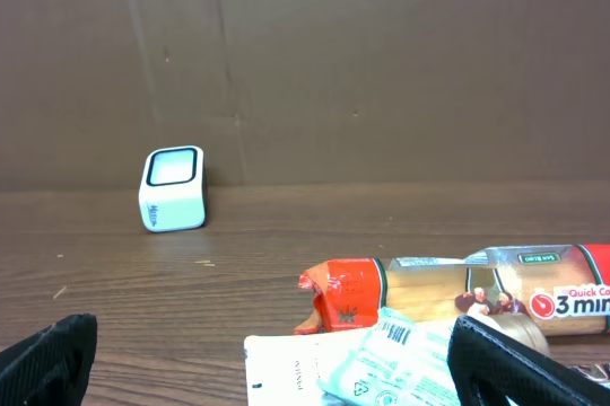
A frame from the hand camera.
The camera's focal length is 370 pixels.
quick check: the orange-ended spaghetti pack left or right of the tool tip
Answer:
right
The orange-ended spaghetti pack — how far ahead of the fingertips along the approach axis? (in cm)
Answer:
17.4
